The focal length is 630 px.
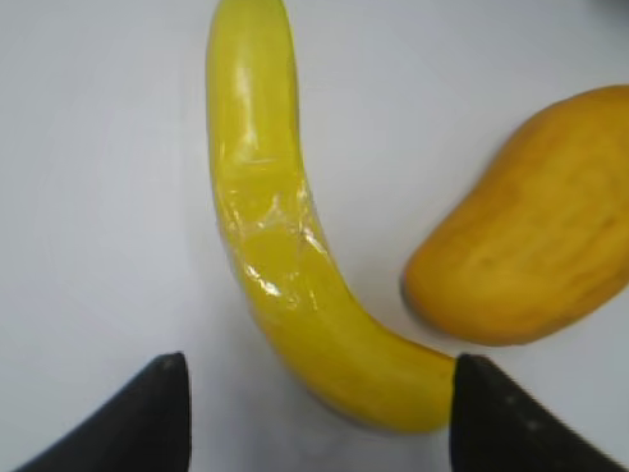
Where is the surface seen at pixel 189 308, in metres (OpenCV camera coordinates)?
(-0.051, 0.030, 0.256)

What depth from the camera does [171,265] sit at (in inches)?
10.09

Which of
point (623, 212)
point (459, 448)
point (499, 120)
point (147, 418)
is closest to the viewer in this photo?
point (147, 418)

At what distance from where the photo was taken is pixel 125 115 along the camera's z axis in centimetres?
25.9

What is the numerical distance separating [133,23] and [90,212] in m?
0.082

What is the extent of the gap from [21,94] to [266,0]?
106mm

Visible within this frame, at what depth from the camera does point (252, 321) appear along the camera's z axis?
0.259m

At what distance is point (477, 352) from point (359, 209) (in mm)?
79

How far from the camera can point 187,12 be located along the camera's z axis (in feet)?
0.877

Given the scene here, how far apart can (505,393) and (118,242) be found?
0.620 feet

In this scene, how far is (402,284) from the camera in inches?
10.60

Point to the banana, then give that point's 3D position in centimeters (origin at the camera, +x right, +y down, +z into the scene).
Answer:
(297,280), at (-0.6, 1.6, 23.0)

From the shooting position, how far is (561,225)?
9.29 inches

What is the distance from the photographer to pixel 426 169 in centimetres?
27.6

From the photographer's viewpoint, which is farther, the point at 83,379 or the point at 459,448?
the point at 83,379

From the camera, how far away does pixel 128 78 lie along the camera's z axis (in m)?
0.261

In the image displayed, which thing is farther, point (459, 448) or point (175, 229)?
point (175, 229)

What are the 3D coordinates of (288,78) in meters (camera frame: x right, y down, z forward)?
(-0.011, -0.064, 0.254)
